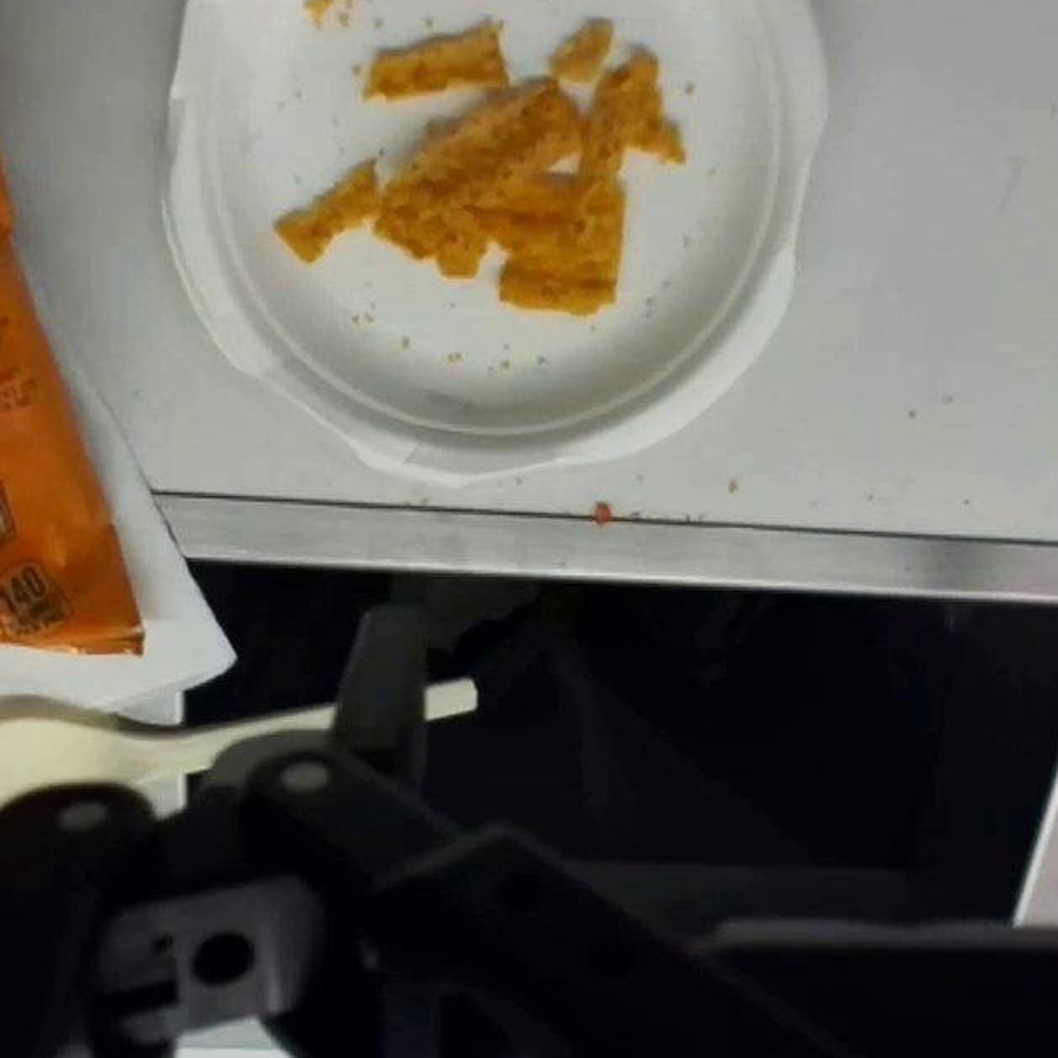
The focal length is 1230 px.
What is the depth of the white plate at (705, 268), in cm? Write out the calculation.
True span ≈ 14.3 cm
Edge pixels: (165, 204), (803, 204)
Apparent span = 803 − 165 = 638 px
Depth = focal length × true span / apparent span = 1230 × 14.3 / 638 = 27.6 cm
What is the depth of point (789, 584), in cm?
33.5
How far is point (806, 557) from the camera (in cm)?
33.2
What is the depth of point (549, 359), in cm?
30.5
